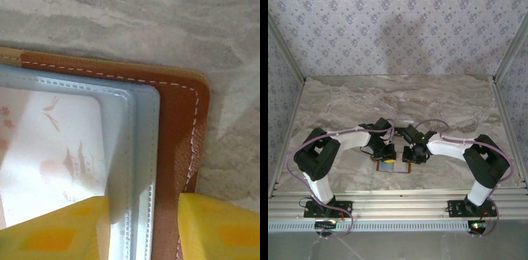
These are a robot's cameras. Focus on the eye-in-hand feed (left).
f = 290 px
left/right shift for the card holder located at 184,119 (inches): right by 0.4
